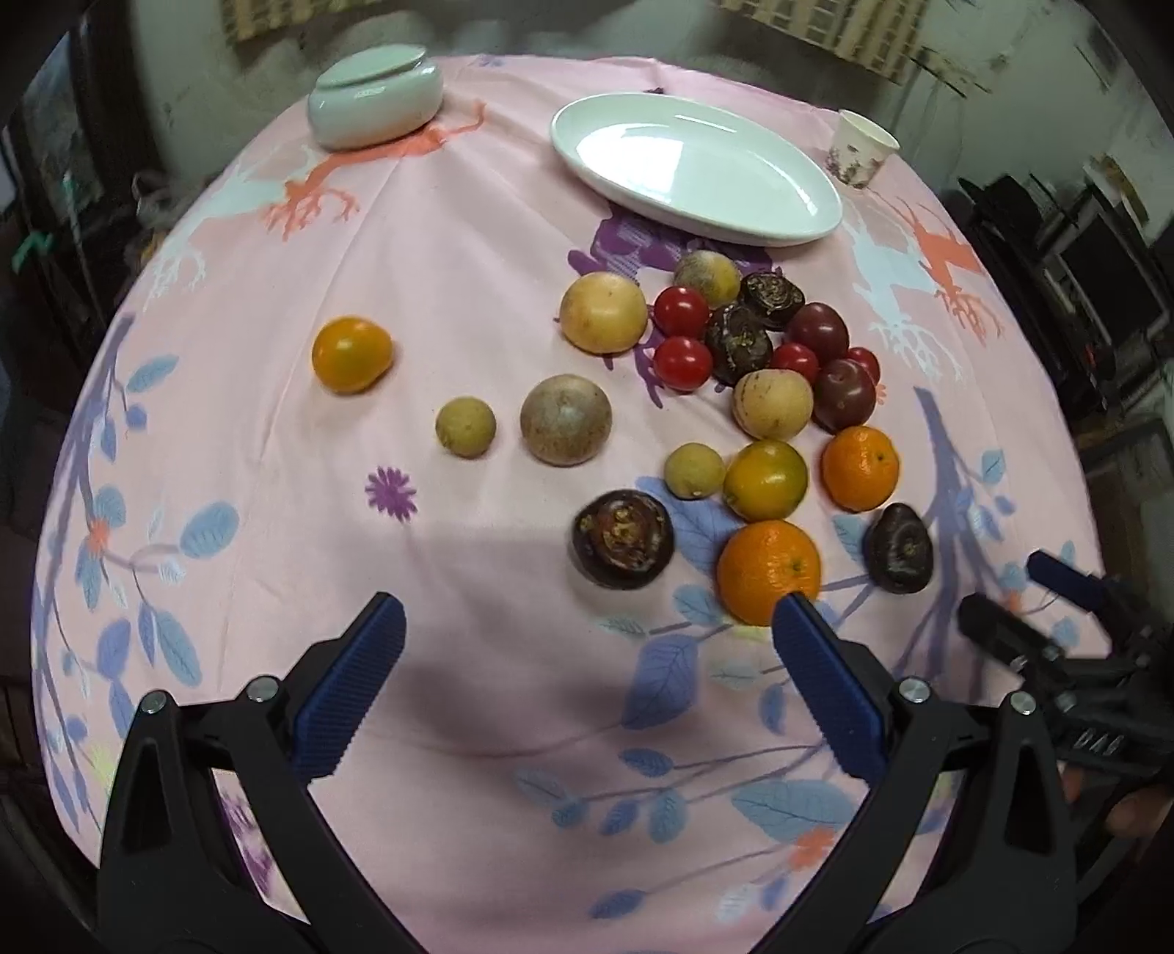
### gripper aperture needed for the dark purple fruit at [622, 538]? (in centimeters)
4.3

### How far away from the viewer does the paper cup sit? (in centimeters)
30.9

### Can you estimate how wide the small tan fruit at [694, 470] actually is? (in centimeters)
2.9

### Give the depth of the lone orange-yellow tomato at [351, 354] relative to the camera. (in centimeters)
19.1

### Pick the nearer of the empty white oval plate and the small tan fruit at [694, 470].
small tan fruit

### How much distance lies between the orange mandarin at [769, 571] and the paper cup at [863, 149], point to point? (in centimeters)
44.6

